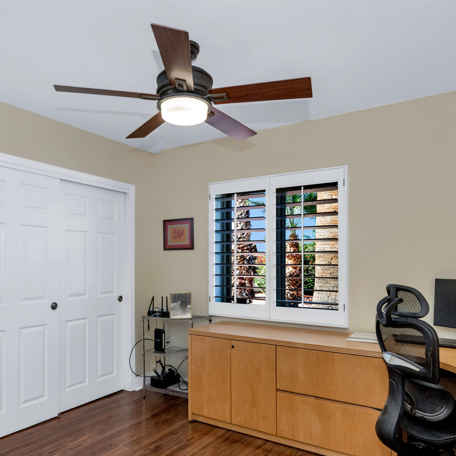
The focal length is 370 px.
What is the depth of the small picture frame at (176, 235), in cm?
365.0
